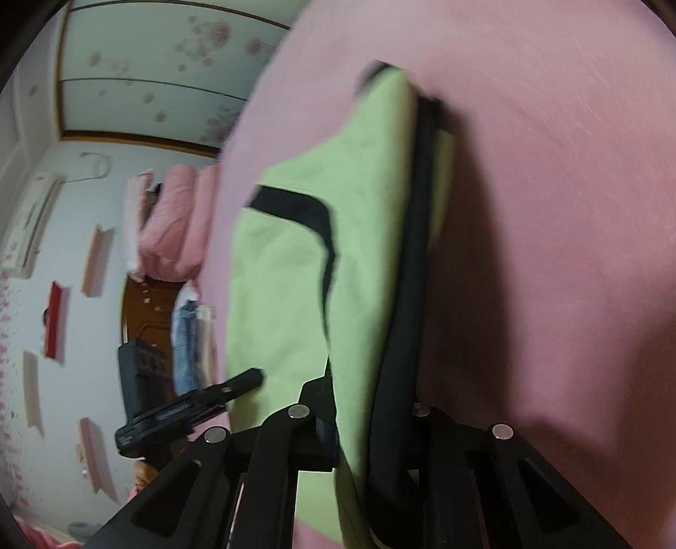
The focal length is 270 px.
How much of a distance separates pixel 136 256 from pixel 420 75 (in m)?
1.743

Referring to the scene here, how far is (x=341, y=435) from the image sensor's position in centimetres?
6.7

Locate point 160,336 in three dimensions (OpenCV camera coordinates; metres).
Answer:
(-1.210, 0.401, 1.536)

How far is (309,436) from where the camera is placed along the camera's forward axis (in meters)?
0.067

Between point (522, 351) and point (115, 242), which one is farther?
point (115, 242)

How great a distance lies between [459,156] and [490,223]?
0.041 meters

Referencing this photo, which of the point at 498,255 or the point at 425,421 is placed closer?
the point at 425,421

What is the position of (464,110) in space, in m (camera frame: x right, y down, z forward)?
(0.068, -0.091, 0.118)

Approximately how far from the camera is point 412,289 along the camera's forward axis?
80 millimetres

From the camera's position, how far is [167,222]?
1.362 m

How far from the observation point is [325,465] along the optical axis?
60 mm

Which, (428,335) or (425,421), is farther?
(428,335)

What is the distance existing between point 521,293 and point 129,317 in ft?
6.824

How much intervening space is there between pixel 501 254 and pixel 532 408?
0.065 metres

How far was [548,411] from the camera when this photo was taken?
7.0 cm

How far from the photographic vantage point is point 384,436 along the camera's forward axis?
0.063m

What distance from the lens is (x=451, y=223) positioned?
0.122 metres
